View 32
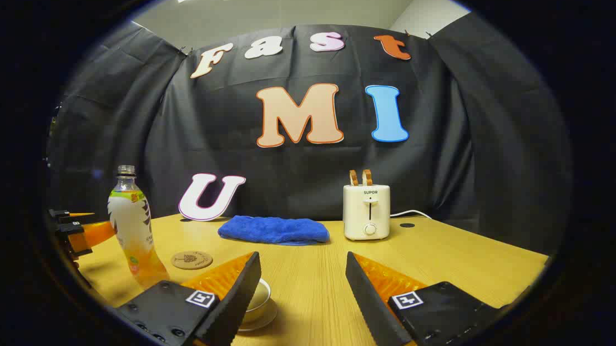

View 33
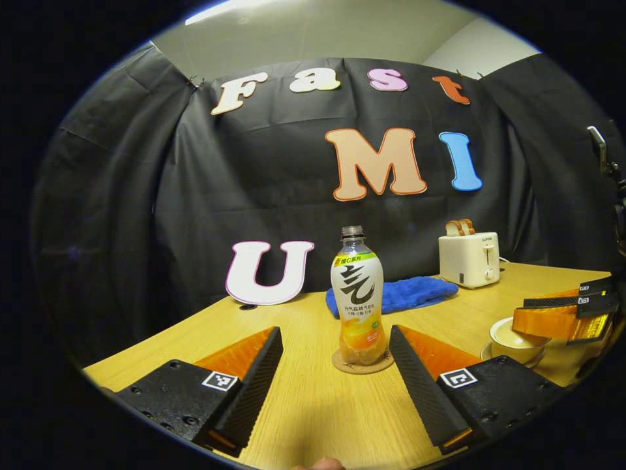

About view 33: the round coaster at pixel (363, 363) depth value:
8.5 in
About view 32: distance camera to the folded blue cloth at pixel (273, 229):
19.4 in
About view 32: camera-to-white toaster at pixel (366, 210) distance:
17.2 in
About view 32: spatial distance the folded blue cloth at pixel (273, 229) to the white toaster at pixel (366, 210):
10.7 in
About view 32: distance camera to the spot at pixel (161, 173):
32.3 in
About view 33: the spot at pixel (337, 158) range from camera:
29.6 in
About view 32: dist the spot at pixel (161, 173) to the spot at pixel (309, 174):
35.7 in
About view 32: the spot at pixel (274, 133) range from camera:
30.6 in
